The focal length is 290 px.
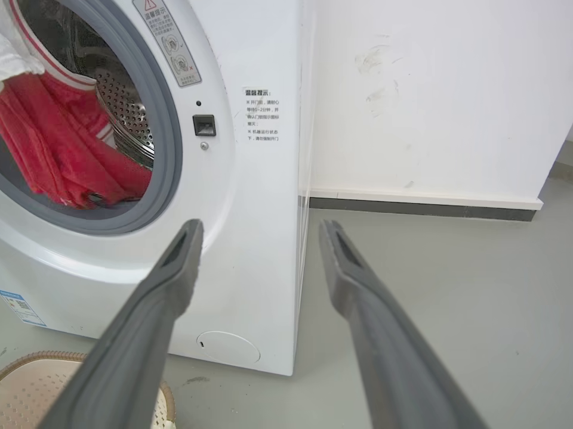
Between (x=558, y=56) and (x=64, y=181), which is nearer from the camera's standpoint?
(x=64, y=181)

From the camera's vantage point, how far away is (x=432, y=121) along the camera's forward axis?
818 millimetres

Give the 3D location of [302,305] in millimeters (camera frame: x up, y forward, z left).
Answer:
(-214, 691, -35)

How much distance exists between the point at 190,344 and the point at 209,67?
46.6cm

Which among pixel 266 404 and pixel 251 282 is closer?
pixel 251 282

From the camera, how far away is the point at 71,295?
1.596 ft

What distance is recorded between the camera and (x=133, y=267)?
44.1 centimetres

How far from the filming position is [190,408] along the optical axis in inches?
19.92

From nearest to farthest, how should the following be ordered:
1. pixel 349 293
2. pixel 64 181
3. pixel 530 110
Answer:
pixel 349 293
pixel 64 181
pixel 530 110

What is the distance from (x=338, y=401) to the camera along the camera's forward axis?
20.70 inches

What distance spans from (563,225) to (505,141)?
34.9 cm

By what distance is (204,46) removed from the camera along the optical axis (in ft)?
0.81

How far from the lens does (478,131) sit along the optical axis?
81.5 cm

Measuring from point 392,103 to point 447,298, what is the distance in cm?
51.1

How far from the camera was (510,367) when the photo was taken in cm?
57.6

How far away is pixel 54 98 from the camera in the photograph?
312 mm

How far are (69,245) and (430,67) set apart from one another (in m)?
0.88

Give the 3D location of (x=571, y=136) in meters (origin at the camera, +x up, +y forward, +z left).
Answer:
(0.292, 1.145, -1.069)

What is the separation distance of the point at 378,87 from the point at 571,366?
2.381ft

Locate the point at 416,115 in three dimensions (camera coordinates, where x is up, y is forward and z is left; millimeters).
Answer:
(268, 815, -349)

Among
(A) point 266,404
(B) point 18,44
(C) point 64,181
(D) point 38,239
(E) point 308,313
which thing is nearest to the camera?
(B) point 18,44

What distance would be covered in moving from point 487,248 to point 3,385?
1.10 meters

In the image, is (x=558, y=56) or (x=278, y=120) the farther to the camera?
(x=558, y=56)
